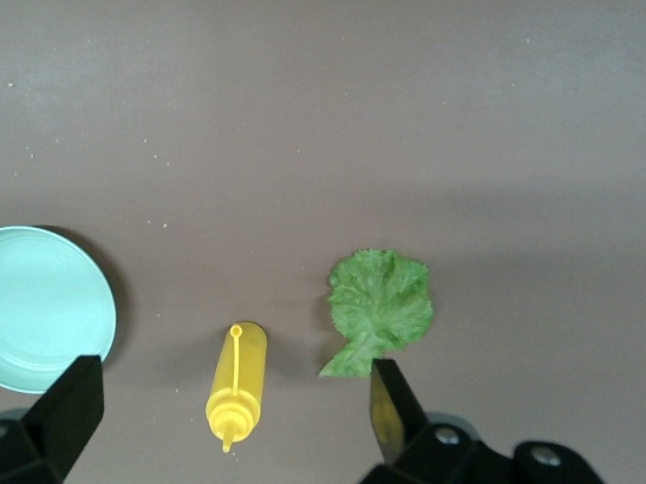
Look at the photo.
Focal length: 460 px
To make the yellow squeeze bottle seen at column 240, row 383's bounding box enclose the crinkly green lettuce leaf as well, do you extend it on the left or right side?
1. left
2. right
2

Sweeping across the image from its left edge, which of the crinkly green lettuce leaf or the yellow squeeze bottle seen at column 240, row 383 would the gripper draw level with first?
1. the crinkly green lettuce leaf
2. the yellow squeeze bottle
2

